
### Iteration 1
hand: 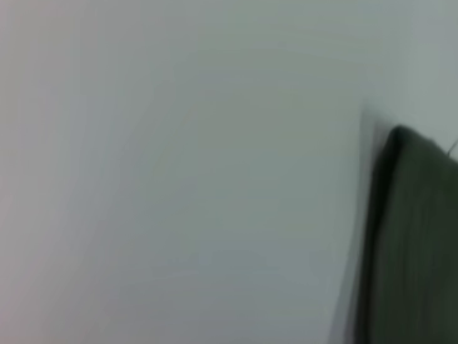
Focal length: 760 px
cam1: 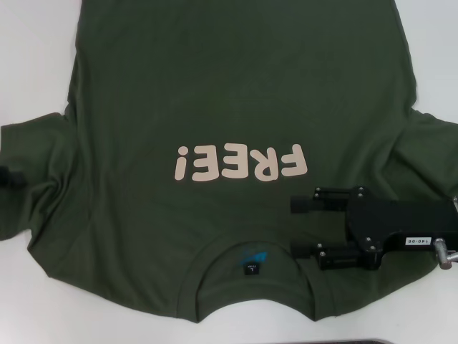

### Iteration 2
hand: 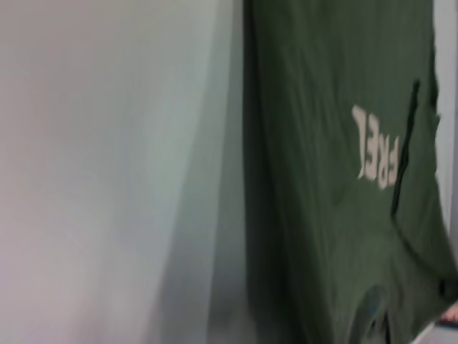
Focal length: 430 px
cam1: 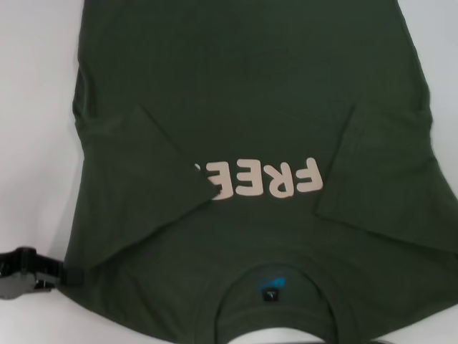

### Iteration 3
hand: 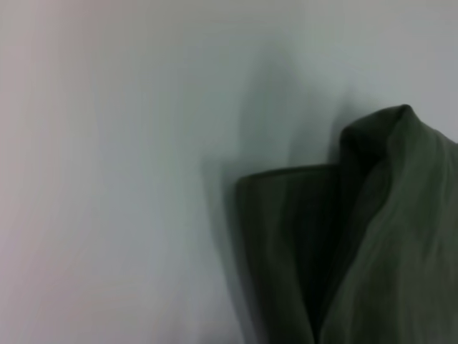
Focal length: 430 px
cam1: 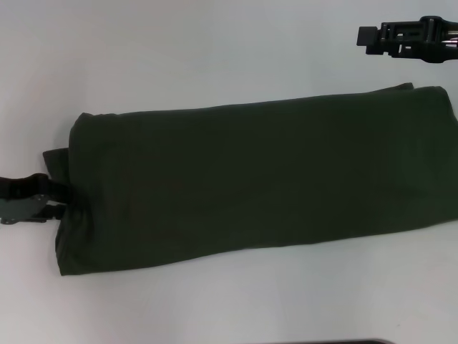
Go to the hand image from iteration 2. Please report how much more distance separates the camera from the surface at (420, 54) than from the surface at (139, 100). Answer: approximately 37.2 cm
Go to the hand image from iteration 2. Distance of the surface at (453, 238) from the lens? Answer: approximately 81.5 cm
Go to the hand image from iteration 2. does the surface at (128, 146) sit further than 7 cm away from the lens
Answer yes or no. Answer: yes
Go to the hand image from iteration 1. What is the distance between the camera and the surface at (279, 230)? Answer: approximately 17.2 cm
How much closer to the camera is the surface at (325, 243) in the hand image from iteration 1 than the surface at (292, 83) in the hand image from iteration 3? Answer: 3.4 cm
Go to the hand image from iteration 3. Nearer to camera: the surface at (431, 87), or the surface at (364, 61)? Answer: the surface at (364, 61)
